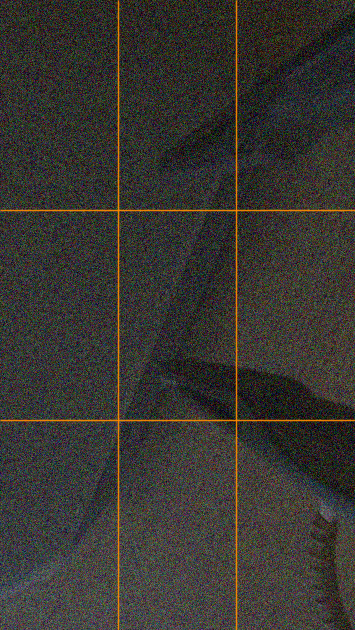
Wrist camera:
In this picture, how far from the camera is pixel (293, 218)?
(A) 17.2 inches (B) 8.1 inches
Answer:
A
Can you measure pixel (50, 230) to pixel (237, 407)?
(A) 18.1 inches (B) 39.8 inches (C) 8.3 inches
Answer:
C
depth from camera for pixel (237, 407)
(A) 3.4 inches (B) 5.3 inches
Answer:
A
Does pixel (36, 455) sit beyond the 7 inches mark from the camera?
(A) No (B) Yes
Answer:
B
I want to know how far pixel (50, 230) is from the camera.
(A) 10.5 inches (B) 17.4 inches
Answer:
A
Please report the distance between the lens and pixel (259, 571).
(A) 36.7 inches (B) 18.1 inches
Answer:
B
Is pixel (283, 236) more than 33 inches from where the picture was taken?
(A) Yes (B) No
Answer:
B
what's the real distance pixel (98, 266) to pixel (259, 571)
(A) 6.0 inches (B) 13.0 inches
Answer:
B
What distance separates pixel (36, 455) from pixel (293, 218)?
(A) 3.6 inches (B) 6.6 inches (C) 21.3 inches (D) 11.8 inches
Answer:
D
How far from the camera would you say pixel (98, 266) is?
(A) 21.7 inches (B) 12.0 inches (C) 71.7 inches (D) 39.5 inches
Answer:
B
